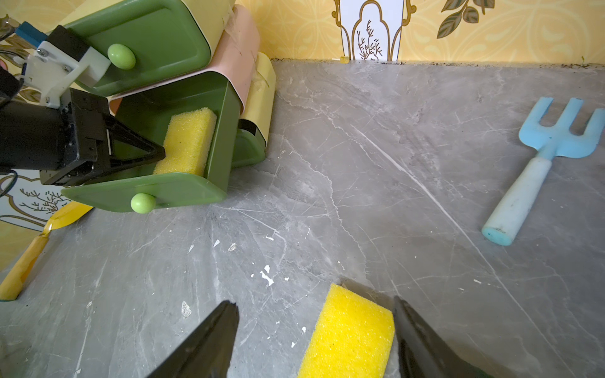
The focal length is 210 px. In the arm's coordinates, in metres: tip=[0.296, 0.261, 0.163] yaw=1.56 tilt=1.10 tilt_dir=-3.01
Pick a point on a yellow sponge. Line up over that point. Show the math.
Yellow sponge: at (189, 140)
Spot straight below the gripper: (347, 333)
Error right in the picture ≈ -0.169 m
Error up in the picture ≈ 0.187 m
Picture right, in the arm's axes = (cos(yaw), sin(yaw)) = (cos(1.56), sin(1.56)) = (0.011, 1.000)
Picture up, in the arm's axes = (-sin(yaw), cos(yaw)) = (-1.000, 0.011)
Move = error right · picture right + error up · picture up = -0.169 · (0.011, 1.000) + 0.187 · (-1.000, 0.011) = (-0.189, -0.167) m
Goal = tip + move = (0.296, 0.261) + (-0.189, -0.167) = (0.107, 0.094) m
Distance to move = √((-0.189)² + (-0.167)²) = 0.252 m
Lined up before moving (within 0.02 m)? 0.252 ≥ 0.02, so no
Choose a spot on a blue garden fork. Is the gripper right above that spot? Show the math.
Blue garden fork: at (539, 164)
Spot straight below the gripper: (347, 333)
Error right in the picture ≈ 0.222 m
Error up in the picture ≈ 0.144 m
Picture right, in the arm's axes = (cos(yaw), sin(yaw)) = (cos(1.56), sin(1.56)) = (0.011, 1.000)
Picture up, in the arm's axes = (-sin(yaw), cos(yaw)) = (-1.000, 0.011)
Move = error right · picture right + error up · picture up = 0.222 · (0.011, 1.000) + 0.144 · (-1.000, 0.011) = (-0.142, 0.224) m
Goal = tip + move = (0.296, 0.261) + (-0.142, 0.224) = (0.154, 0.485) m
Distance to move = √((-0.142)² + 0.224²) = 0.265 m
Lined up (within 0.02 m)? 0.265 ≥ 0.02, so no
